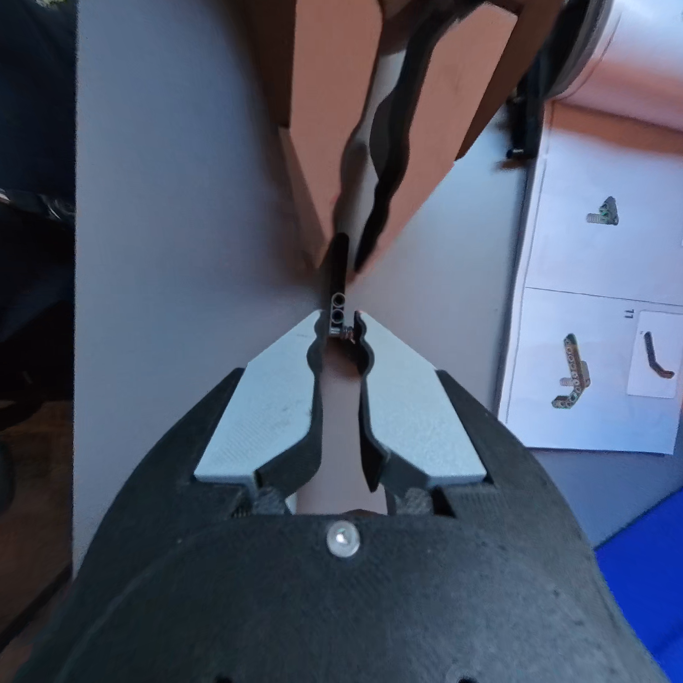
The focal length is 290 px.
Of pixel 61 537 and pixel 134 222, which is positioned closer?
pixel 134 222

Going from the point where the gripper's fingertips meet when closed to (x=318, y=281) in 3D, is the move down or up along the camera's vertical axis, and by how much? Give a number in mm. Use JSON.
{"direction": "up", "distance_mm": 19}

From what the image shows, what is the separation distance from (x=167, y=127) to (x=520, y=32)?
0.15 m

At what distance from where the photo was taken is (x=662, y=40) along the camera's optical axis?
0.13 metres

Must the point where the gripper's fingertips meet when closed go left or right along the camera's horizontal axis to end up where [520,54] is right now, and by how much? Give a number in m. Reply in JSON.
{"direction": "right", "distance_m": 0.059}

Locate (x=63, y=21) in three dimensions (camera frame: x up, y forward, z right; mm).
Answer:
(215, 192, -187)

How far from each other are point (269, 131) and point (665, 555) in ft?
1.06

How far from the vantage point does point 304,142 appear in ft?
0.32

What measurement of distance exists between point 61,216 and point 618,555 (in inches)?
16.72

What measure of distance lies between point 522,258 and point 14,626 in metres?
1.10

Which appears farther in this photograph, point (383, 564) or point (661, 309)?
point (661, 309)

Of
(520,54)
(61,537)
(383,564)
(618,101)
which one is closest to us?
(383,564)

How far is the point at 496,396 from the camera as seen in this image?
0.577 ft

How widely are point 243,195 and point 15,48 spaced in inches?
6.89

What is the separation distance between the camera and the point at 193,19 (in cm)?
14.2

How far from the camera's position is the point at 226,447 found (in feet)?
0.23

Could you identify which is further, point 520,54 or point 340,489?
point 340,489

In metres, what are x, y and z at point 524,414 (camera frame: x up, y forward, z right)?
(-0.045, 0.176, 0.112)

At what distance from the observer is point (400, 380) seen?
0.298 ft

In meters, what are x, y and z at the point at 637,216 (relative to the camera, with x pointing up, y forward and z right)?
(0.075, 0.172, 0.178)

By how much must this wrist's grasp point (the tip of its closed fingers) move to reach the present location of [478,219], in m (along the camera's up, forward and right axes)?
(0.056, 0.012, 0.080)

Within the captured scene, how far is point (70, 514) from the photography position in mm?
884

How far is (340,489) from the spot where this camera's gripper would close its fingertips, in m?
0.10

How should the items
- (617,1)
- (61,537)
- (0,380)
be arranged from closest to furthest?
(617,1) < (0,380) < (61,537)

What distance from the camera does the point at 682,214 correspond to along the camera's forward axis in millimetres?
175

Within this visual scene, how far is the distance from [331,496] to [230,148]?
0.20 meters

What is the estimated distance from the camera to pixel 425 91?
96mm
